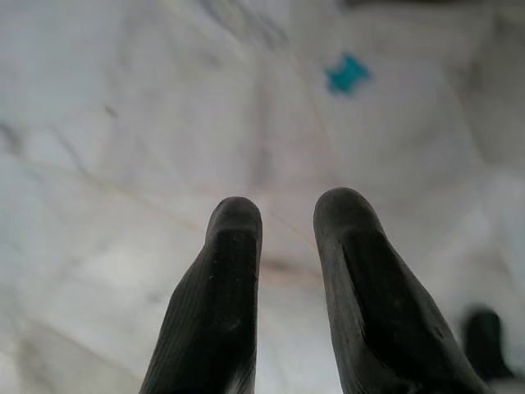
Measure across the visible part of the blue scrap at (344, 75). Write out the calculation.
Actual size ~ 6.5 cm
Edge pixels: (335, 65), (355, 87)
Apparent size = sqrt((355 - 335)**2 + (87 - 65)**2) = 30 px
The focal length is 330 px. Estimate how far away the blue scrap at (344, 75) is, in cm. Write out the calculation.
Depth = focal length * actual size / apparent size = 330 * 6.5 / 30 = 71.5 cm
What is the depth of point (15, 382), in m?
0.68
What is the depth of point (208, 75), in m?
0.76
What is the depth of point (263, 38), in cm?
75.8
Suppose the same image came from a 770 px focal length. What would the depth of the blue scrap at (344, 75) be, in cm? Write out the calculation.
Depth = focal length * actual size / apparent size = 770 * 6.5 / 30 = 166.8 cm
